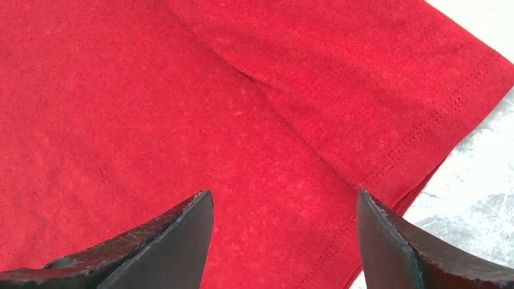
In the pointing direction, the distance still to close between the jaws and the red cloth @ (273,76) is 10.2 centimetres.
